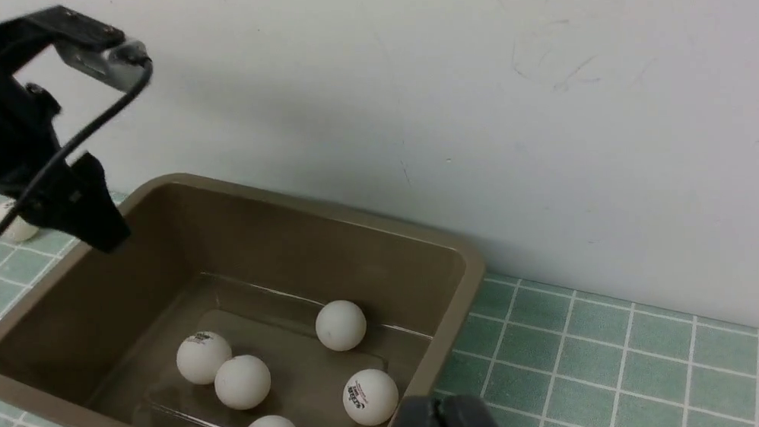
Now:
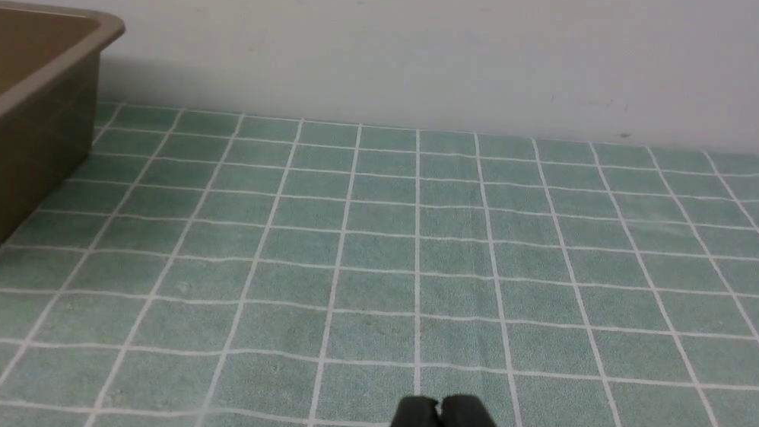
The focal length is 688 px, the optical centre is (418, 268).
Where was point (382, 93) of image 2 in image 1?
[725, 295]
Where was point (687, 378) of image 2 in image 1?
out of view
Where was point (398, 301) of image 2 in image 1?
out of view
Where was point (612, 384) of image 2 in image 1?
out of view
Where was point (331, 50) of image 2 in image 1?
[676, 257]
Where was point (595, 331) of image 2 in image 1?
out of view
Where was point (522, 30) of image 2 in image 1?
out of view
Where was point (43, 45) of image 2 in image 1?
[412, 267]
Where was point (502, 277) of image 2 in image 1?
out of view
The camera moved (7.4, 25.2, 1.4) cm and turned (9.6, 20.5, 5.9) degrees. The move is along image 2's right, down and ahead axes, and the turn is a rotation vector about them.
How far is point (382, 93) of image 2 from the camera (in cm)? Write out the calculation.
In image 1: (725, 295)
Lens distortion: small
With the camera's turn undone = (725, 295) rotated by (-9.6, -20.5, -5.9) degrees = (470, 388)
Parallax in y = 388 - 93 = 295 px
Pixels from centre = 388 - 268 = 120 px
Depth = (focal length * move down - pixels from centre * move ahead) / parallax = (688 * 25.2 - 120 * 1.4) / 295 = (17337.6 - 168) / 295 = 17169.6 / 295 = 58.2 cm
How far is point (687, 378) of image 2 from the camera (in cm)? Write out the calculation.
In image 1: out of view, so can't triangulate
Depth: about 36.1 cm
